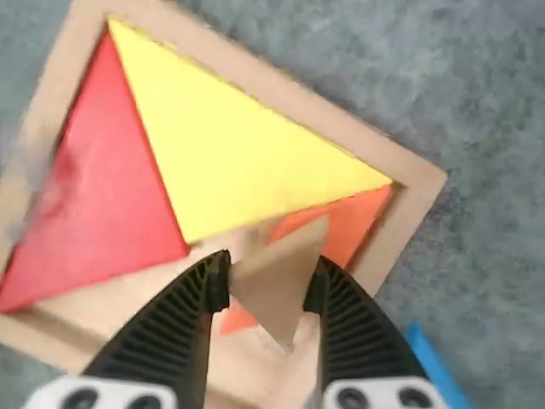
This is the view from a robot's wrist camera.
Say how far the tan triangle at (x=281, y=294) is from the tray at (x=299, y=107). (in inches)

Somewhere around 2.2 inches.

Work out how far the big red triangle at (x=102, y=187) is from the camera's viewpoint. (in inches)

The depth is 4.6 inches.

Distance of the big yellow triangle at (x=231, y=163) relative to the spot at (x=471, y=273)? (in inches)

They're about 3.6 inches apart.

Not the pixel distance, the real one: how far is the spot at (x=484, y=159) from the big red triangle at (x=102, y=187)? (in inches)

Estimated: 4.8 inches.

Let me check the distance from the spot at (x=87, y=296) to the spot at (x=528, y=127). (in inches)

Around 6.3 inches, point to point.

